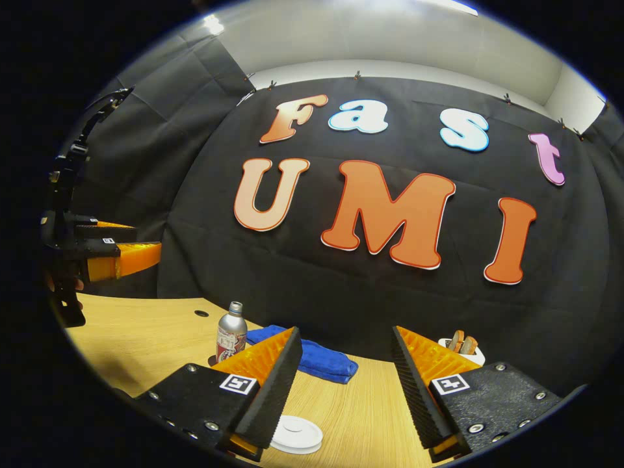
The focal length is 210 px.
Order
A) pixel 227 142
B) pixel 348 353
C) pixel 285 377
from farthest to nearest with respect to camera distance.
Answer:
pixel 227 142 → pixel 348 353 → pixel 285 377

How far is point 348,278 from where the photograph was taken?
1.962 ft

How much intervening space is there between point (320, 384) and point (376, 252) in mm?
446

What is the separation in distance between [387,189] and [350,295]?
381 millimetres

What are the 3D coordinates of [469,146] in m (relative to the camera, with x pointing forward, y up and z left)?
(0.502, 0.353, -0.521)

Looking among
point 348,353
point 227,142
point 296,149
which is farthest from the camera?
point 227,142

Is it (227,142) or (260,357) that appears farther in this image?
(227,142)

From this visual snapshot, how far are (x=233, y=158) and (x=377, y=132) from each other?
2.043ft

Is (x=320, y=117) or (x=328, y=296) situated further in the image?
(x=320, y=117)

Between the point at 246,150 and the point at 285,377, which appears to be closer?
the point at 285,377

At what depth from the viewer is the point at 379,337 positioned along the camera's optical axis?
560mm

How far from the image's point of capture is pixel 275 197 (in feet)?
2.369

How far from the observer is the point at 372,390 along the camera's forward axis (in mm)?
376

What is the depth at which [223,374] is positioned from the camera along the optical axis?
7.2cm

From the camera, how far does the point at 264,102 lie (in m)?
0.915

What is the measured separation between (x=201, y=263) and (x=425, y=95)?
1.266 m

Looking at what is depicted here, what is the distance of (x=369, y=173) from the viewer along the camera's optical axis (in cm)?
61.0

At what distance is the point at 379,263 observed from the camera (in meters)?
0.572

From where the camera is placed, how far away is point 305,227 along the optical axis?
0.660 metres

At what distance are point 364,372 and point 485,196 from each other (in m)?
0.711

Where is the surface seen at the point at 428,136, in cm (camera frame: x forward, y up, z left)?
(56.8, 39.1, -38.4)

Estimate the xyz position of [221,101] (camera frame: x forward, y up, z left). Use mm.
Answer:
(915, 880, 579)

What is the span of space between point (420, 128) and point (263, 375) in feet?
2.711
